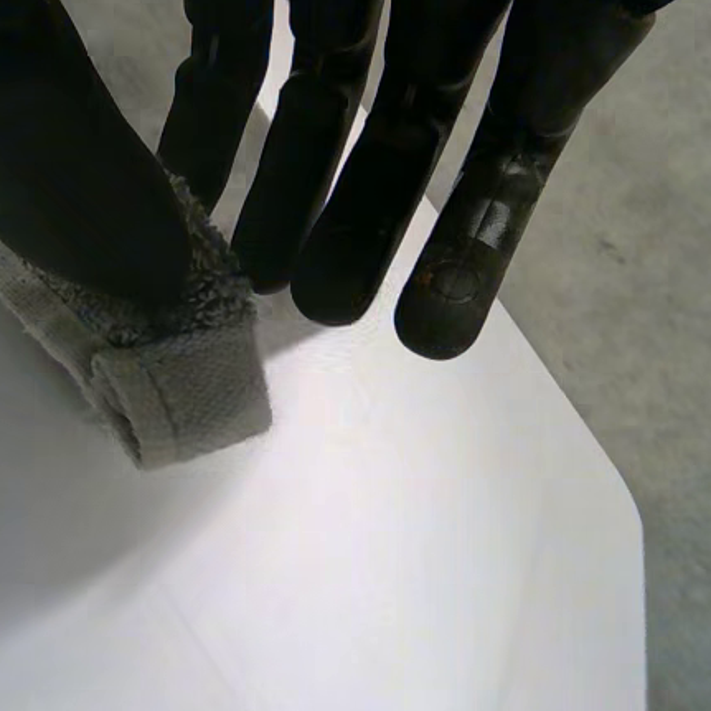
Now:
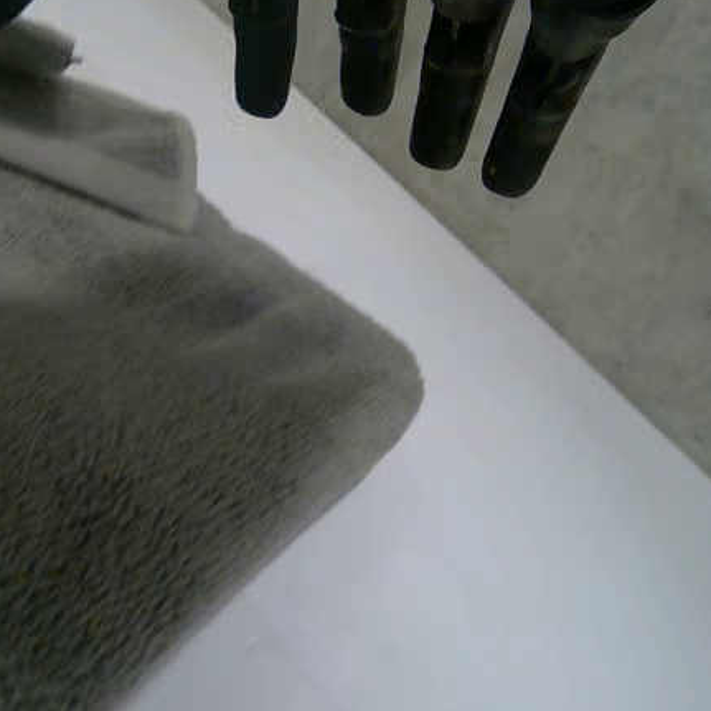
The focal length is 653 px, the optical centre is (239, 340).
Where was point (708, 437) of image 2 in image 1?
[576, 365]
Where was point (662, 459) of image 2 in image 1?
[525, 375]
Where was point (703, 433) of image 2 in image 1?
[572, 360]
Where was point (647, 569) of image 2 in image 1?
[461, 449]
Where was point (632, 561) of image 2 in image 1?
[448, 439]
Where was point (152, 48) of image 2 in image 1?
out of view
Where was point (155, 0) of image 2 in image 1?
out of view
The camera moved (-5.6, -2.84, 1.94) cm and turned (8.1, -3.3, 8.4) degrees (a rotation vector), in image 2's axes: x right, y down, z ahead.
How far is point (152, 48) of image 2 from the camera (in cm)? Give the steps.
Same point in image 1: out of view, so can't triangulate
Depth by eye ~ 56.1 cm
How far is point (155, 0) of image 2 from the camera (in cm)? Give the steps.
Same point in image 1: out of view, so can't triangulate
Depth by eye ~ 65.6 cm
